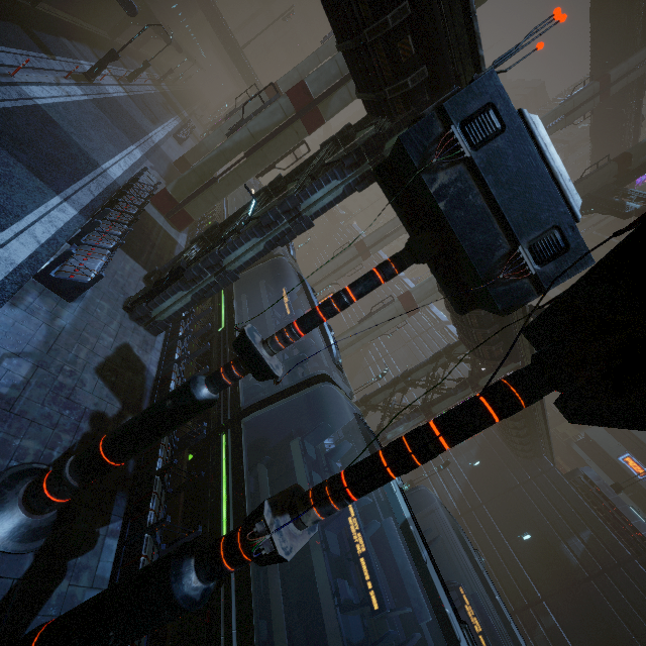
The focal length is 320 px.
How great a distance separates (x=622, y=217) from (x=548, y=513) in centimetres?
2098

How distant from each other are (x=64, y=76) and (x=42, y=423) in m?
20.0

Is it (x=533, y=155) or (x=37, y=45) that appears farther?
(x=37, y=45)

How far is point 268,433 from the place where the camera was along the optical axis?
9.38 meters

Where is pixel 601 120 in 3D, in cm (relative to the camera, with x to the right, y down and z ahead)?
(3245, -2361, 3769)

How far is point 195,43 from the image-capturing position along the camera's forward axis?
3031 inches

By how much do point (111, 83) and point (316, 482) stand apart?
102 ft

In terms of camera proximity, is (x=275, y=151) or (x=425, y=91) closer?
(x=425, y=91)

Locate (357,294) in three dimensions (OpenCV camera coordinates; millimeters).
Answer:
(489, -404, 4539)

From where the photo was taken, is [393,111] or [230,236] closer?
[393,111]

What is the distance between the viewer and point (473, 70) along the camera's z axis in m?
8.05

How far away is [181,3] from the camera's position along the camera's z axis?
42.2 metres

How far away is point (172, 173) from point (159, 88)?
26.6m

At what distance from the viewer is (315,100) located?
16.6m

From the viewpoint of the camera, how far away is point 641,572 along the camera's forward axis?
19109 millimetres

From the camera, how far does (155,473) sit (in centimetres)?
718

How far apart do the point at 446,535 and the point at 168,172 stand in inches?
1367

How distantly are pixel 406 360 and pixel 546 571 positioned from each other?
2080 cm

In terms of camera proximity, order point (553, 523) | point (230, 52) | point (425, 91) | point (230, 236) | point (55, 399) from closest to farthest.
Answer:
1. point (55, 399)
2. point (425, 91)
3. point (230, 236)
4. point (553, 523)
5. point (230, 52)

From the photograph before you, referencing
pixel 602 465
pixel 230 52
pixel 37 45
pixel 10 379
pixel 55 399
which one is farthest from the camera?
pixel 230 52

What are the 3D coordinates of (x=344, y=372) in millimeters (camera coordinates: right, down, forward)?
(2717, 6255, 40438)

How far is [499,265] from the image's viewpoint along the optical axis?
13.3ft

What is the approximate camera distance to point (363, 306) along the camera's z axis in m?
47.4
